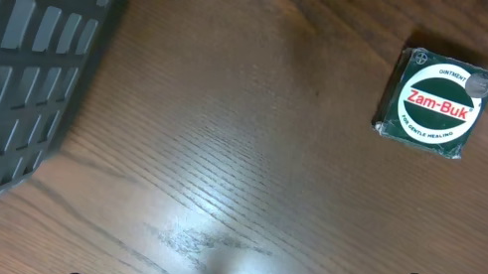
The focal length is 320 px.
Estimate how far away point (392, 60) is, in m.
0.247
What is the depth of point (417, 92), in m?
0.228
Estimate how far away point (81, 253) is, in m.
0.335
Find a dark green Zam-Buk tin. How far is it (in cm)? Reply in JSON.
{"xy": [440, 92], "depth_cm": 22.6}
